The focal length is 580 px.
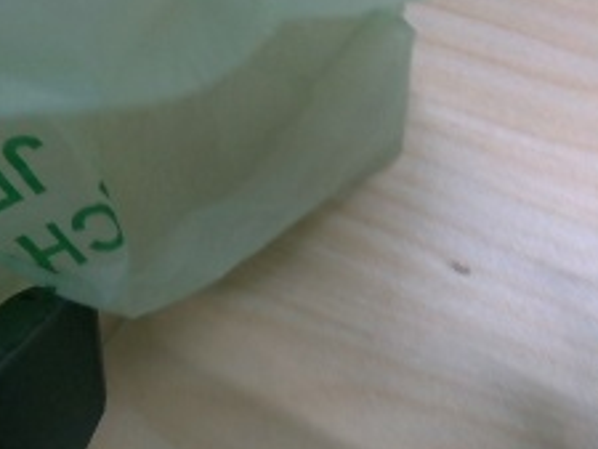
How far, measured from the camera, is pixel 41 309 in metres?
0.07

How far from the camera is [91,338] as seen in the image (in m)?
0.08

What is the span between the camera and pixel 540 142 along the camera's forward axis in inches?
5.50

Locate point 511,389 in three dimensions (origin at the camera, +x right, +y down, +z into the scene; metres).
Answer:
(0.043, 0.034, 0.115)

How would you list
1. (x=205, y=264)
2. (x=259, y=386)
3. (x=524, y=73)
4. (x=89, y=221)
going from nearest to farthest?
(x=89, y=221) < (x=205, y=264) < (x=259, y=386) < (x=524, y=73)

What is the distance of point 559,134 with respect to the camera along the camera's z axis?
0.14 metres

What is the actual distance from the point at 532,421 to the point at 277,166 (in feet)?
0.23

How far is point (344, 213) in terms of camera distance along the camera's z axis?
0.453ft

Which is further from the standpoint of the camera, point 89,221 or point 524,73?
point 524,73

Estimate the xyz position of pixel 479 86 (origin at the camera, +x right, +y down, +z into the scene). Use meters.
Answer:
(0.046, -0.035, 0.149)

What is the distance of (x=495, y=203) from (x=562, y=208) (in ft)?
0.05

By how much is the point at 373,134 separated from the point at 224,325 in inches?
2.11

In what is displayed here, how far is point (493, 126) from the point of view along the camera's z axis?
0.14 meters

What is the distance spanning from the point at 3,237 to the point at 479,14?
0.14 metres

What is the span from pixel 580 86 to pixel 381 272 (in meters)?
0.07

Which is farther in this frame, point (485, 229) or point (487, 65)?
point (487, 65)

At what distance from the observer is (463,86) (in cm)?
15.0

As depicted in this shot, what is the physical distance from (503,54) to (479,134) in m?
0.03

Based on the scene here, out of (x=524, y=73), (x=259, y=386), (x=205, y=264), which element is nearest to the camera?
(x=205, y=264)

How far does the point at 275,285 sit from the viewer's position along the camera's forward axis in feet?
0.43

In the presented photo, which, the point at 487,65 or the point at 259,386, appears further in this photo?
the point at 487,65

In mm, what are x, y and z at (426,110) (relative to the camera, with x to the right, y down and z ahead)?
(32, -29, 148)

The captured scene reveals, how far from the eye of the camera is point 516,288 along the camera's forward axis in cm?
12.4
